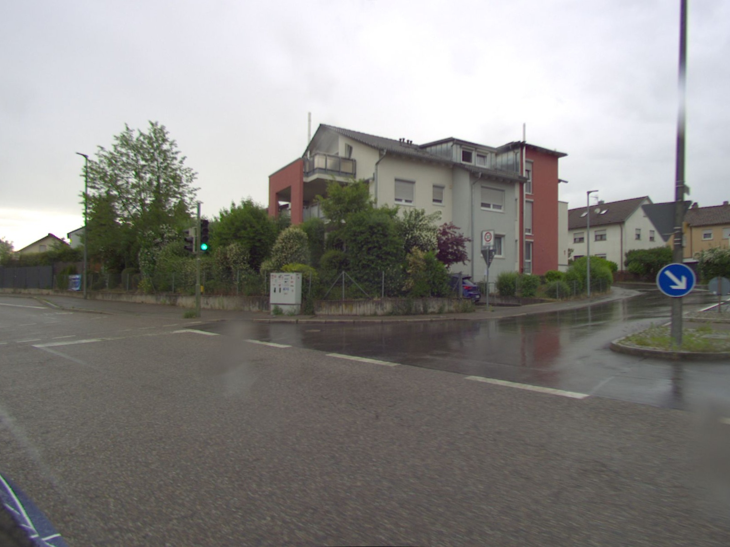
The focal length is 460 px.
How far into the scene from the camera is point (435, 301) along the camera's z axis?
1719 cm

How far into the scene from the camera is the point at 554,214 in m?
32.8

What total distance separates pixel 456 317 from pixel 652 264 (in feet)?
134

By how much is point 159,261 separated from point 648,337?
21.4 metres

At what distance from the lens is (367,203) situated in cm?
1860

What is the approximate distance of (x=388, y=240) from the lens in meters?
17.0

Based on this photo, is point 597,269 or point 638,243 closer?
point 597,269

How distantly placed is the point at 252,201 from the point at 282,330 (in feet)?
20.3

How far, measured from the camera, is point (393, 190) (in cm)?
2549

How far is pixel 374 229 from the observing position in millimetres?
16878

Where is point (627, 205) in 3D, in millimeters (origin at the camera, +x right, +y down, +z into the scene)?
(31370, -7834, 53607)

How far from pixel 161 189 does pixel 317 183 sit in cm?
924

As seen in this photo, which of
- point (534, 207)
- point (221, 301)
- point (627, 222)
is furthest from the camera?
point (627, 222)

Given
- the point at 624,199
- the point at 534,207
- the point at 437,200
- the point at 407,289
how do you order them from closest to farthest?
the point at 407,289
the point at 437,200
the point at 534,207
the point at 624,199

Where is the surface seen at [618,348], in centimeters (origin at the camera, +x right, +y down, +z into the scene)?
(469, 135, 831)

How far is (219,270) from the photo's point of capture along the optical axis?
63.3 feet

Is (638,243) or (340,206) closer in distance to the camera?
(340,206)

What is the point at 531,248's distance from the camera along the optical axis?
104ft

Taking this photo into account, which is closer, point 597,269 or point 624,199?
point 597,269

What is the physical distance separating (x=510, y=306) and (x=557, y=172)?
16.9m

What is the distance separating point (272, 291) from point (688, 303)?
4744 centimetres

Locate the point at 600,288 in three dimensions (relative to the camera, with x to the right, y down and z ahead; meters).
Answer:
(15.66, 0.95, 29.93)

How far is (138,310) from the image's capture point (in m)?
18.8
